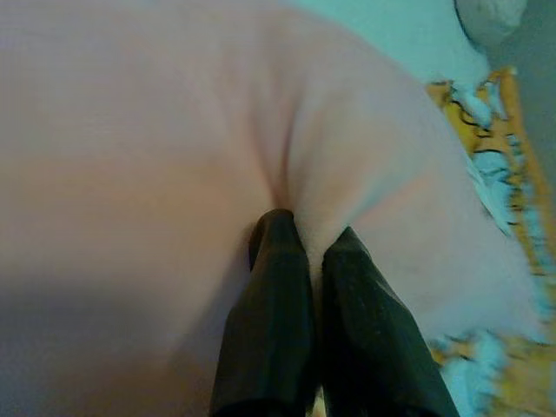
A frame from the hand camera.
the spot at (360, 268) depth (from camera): 2.7 in
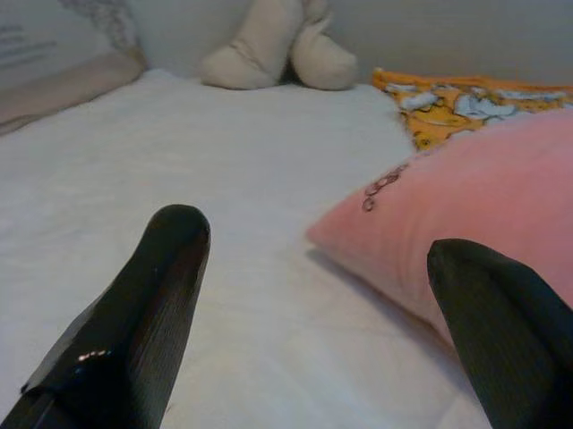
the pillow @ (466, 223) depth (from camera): 10.2 in
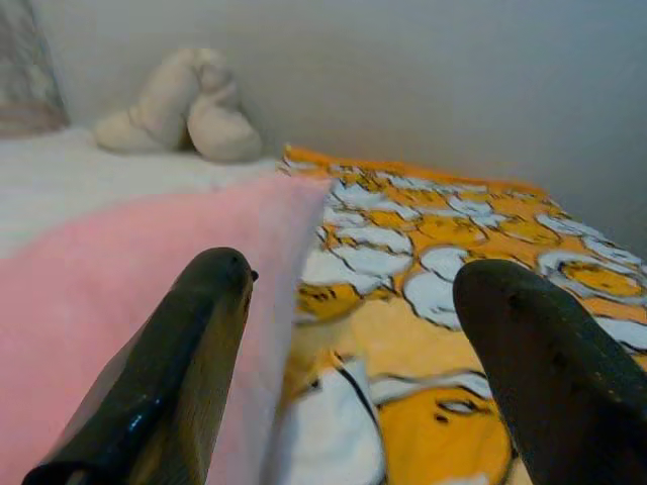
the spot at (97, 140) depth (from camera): 46.2 in
